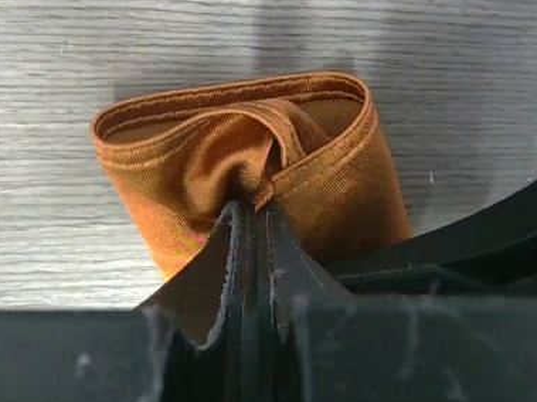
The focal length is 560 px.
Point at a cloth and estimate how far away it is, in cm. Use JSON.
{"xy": [296, 140], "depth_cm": 13.7}
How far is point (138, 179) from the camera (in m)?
0.134
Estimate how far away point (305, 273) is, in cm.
9.5
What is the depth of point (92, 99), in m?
0.138
